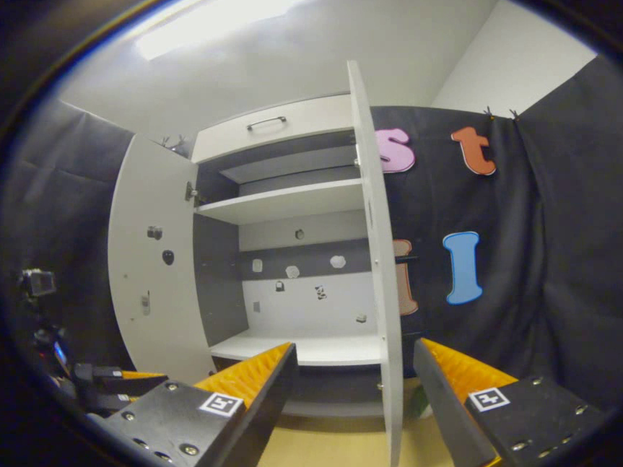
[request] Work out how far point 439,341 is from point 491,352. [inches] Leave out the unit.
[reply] 12.0
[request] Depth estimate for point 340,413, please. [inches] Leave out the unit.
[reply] 17.8
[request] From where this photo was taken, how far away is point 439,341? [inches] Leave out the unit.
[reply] 28.7
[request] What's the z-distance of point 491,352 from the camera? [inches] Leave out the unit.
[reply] 26.0
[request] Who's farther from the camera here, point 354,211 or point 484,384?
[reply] point 354,211
